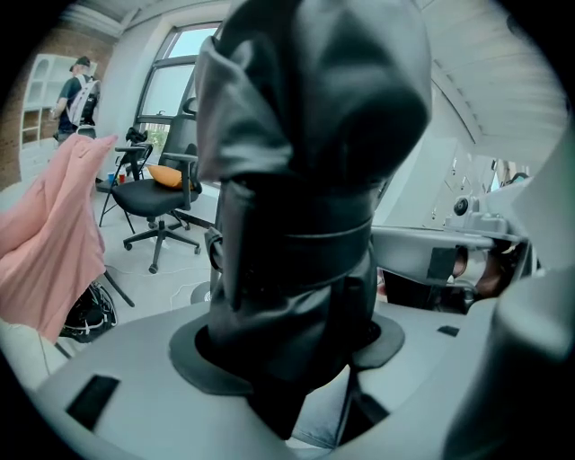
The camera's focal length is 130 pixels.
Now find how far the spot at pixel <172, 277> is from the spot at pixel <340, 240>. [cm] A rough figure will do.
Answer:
110 cm.
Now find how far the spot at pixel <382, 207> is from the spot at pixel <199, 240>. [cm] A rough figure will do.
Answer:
202 cm.
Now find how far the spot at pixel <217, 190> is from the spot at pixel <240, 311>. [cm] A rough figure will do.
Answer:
157 cm.
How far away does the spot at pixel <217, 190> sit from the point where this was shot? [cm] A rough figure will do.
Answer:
137 cm.
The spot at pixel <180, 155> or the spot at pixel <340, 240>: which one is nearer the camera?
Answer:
The spot at pixel <340, 240>.
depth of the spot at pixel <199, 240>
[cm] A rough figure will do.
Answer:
117 cm.
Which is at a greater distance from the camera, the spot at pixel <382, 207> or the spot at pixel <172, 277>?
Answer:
The spot at pixel <382, 207>.
